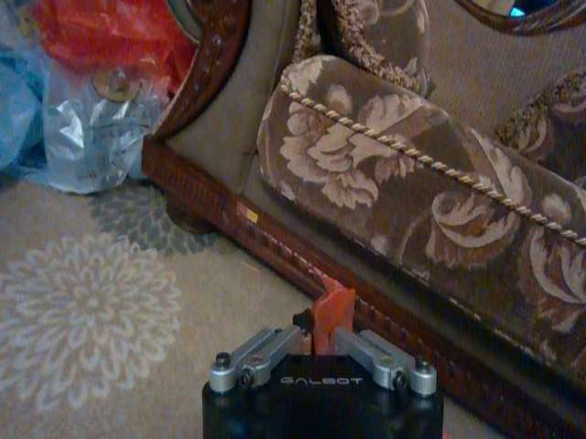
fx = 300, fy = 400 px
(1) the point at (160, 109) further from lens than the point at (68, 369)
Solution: Yes.
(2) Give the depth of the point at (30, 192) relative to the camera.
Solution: 69.7 centimetres.
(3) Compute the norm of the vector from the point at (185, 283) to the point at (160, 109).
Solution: 34.8 centimetres.
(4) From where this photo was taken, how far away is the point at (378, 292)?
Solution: 69.0 centimetres.
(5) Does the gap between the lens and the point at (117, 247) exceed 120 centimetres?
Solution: No.
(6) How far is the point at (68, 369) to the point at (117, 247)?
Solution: 24.9 centimetres.
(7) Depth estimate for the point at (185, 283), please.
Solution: 70.7 centimetres.
